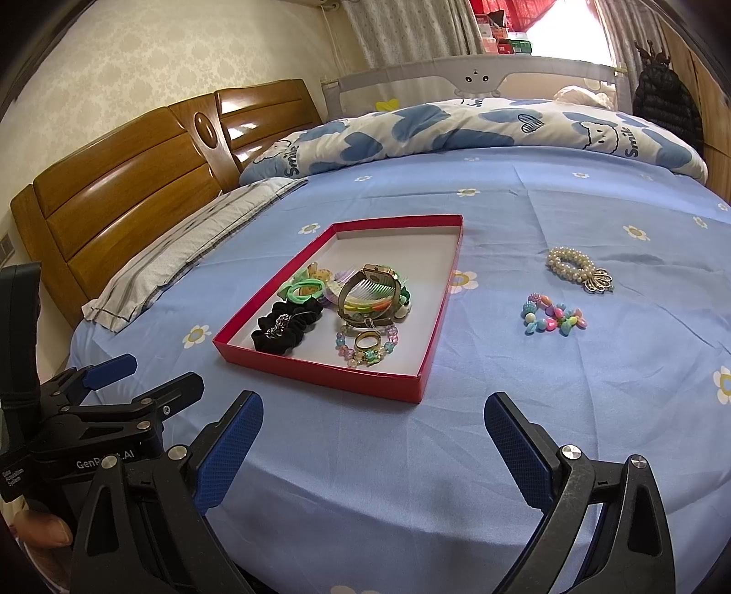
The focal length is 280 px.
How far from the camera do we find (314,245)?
404mm

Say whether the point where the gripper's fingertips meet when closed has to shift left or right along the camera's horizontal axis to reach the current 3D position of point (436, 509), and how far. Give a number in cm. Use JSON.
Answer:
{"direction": "right", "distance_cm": 3.4}

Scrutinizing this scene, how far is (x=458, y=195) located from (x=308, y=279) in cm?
34.8

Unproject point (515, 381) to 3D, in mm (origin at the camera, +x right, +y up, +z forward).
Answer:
(103, -48, 178)

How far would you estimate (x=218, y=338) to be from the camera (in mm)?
259

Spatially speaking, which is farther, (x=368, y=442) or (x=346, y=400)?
(x=346, y=400)

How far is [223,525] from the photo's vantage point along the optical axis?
131 millimetres

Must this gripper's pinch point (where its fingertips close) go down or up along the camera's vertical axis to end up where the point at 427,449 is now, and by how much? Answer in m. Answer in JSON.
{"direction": "down", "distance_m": 0.047}

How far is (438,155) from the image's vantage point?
2.585 ft

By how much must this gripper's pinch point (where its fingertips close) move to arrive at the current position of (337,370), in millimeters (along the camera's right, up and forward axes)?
(-25, -2, 61)

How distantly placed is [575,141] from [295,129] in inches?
56.28

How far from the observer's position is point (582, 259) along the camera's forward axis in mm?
258

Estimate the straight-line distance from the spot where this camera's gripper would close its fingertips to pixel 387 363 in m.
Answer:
0.09

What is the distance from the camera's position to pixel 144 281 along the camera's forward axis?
466 mm

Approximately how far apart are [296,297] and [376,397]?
0.488 feet

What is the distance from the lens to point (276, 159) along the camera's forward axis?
0.92 metres

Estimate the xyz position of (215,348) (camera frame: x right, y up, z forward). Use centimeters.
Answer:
(-17.7, -4.0, 28.4)

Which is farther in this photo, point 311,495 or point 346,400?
point 346,400

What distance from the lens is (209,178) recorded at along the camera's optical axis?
92.8 centimetres

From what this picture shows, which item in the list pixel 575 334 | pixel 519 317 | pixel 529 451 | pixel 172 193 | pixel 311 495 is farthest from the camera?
pixel 172 193

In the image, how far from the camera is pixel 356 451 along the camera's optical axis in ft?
0.54

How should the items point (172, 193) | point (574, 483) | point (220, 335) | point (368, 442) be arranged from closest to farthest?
point (574, 483) < point (368, 442) < point (220, 335) < point (172, 193)

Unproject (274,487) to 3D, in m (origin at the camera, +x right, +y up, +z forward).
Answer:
(-0.064, -0.114, 0.152)

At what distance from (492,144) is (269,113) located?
117.0 cm

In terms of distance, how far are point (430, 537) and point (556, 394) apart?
0.12 metres

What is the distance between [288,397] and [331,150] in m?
0.93

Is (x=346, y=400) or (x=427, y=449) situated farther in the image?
(x=346, y=400)
